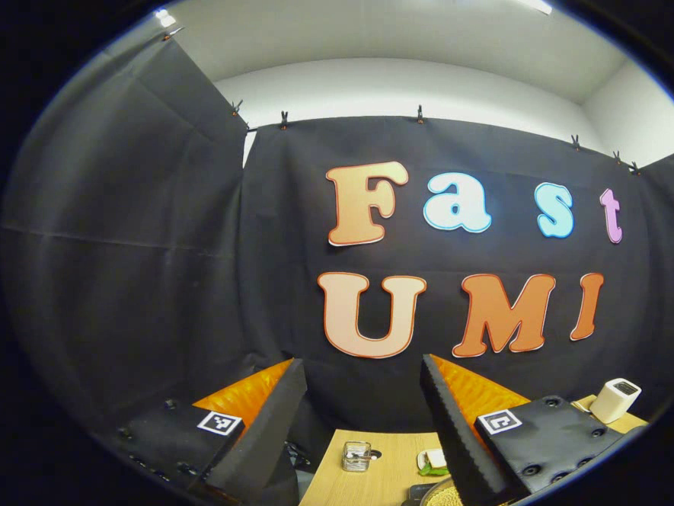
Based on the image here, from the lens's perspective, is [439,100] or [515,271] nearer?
[515,271]

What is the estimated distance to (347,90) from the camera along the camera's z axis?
64.7 cm

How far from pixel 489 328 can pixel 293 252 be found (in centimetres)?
55.0

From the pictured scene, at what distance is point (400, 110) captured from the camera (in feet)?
2.022

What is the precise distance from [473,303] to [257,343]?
58.6 cm

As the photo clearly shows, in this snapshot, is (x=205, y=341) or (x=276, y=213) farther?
(x=276, y=213)

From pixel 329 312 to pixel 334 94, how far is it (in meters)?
0.767

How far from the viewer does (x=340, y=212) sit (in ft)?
1.871

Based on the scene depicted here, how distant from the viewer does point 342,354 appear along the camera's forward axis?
544mm

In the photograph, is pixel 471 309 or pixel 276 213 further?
pixel 276 213

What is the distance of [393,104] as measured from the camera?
62.0 centimetres

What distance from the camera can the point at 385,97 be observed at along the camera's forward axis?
0.624 meters

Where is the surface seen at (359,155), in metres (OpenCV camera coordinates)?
(0.055, -0.286, 0.578)

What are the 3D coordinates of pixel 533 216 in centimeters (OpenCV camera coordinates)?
(52.8, -11.2, 49.6)

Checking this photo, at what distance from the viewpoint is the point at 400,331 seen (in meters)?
0.523

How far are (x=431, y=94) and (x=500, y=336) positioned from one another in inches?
33.84

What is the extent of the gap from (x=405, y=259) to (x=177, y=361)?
24.91 inches

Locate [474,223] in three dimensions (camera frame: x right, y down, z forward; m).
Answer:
(0.331, -0.081, 0.521)

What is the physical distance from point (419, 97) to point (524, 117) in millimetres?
473

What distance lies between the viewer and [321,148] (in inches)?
24.00

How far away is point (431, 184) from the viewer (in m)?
0.534
